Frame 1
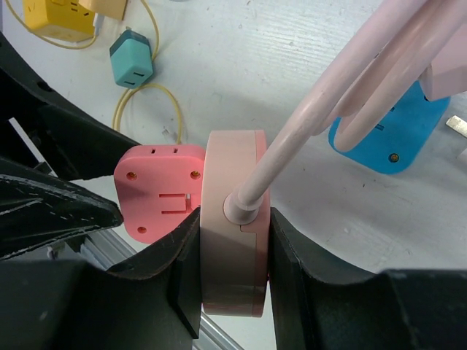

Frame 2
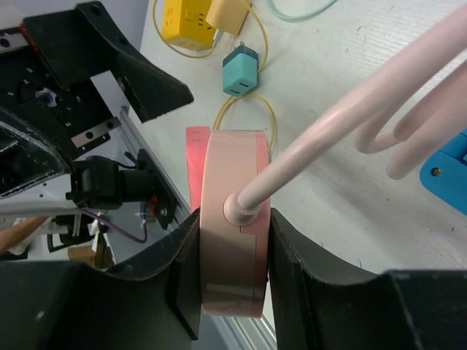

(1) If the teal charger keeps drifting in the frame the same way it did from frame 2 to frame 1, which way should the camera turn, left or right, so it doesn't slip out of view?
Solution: left
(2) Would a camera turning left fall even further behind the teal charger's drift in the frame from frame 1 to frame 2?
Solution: yes
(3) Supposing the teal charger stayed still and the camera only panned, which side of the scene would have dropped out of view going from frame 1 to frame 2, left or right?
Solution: right
